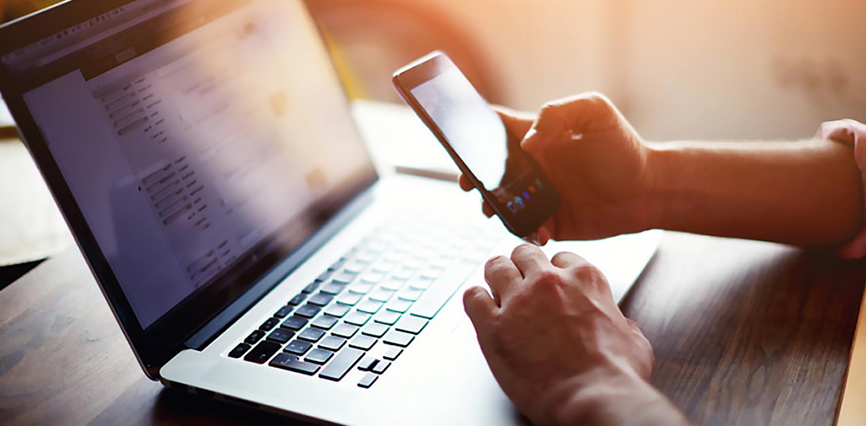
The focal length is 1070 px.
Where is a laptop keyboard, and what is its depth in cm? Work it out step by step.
Location: (369, 301)
Endpoints: (249, 361), (486, 228)
Size in pixels = √((486 − 249)² + (361 − 228)²) = 272 px
Physical size ≈ 20.4 cm
Distance = focal length × physical size ÷ size in pixels = 1070 × 20.4 ÷ 272 = 80.2 cm
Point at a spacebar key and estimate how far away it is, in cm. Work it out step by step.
Location: (442, 289)
Endpoints: (415, 315), (475, 262)
Size in pixels = √((475 − 415)² + (315 − 262)²) = 80 px
Physical size ≈ 6.1 cm
Distance = focal length × physical size ÷ size in pixels = 1070 × 6.1 ÷ 80 = 81.6 cm
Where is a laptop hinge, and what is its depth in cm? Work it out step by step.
Location: (277, 272)
Endpoints: (187, 347), (371, 193)
Size in pixels = √((371 − 187)² + (347 − 193)²) = 240 px
Physical size ≈ 19.1 cm
Distance = focal length × physical size ÷ size in pixels = 1070 × 19.1 ÷ 240 = 85.2 cm
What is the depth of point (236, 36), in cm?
84.4
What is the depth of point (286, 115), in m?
0.88
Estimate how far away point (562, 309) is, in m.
0.71
